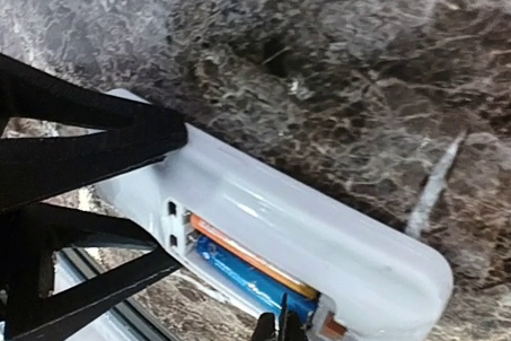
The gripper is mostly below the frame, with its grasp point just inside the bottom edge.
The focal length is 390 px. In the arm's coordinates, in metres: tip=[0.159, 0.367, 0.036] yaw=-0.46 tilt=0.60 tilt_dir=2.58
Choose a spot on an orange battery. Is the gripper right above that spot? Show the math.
Orange battery: pixel (205, 228)
Where the gripper would land: (323, 275)
Offset right in the image: about -0.029 m
Offset up in the image: about 0.018 m
Image right, in the arm's axes = (cos(yaw), sin(yaw)) = (cos(-0.46), sin(-0.46)) = (0.896, -0.444)
Image up, in the arm's axes = (-sin(yaw), cos(yaw)) = (0.444, 0.896)
Move = offset right * image right + offset up * image up = -0.029 * (0.896, -0.444) + 0.018 * (0.444, 0.896) = (-0.018, 0.029) m
Goal = tip + move = (0.159, 0.367) + (-0.018, 0.029) = (0.141, 0.396) m
Distance to move = sqrt((-0.018)^2 + 0.029^2) = 0.034 m
Lined up (within 0.02 m)? 0.034 >= 0.02, so no
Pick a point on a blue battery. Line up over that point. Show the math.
Blue battery: pixel (254, 282)
Where the gripper would land: (323, 275)
Offset right in the image: about -0.011 m
Offset up in the image: about 0.007 m
Image right, in the arm's axes = (cos(yaw), sin(yaw)) = (cos(-0.46), sin(-0.46)) = (0.896, -0.444)
Image up, in the arm's axes = (-sin(yaw), cos(yaw)) = (0.444, 0.896)
Move = offset right * image right + offset up * image up = -0.011 * (0.896, -0.444) + 0.007 * (0.444, 0.896) = (-0.007, 0.011) m
Goal = tip + move = (0.159, 0.367) + (-0.007, 0.011) = (0.152, 0.378) m
Distance to move = sqrt((-0.007)^2 + 0.011^2) = 0.013 m
Already lined up (within 0.02 m)? 0.013 < 0.02, so yes
